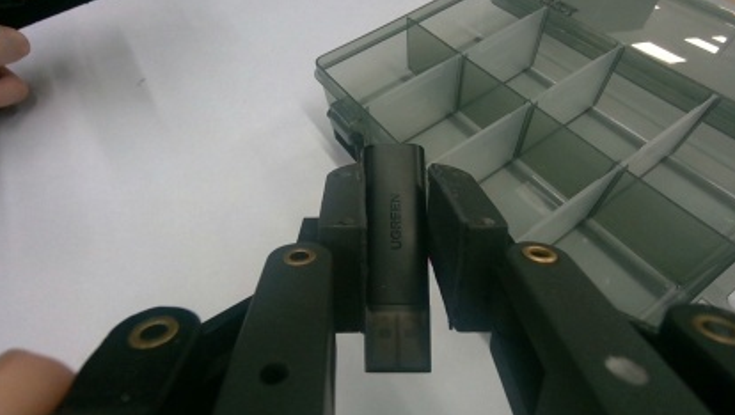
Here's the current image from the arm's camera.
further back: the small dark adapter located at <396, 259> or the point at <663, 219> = the point at <663, 219>
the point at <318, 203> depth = 21.1 cm
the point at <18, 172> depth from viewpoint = 24.9 cm
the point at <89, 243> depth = 21.3 cm
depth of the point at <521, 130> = 19.0 cm
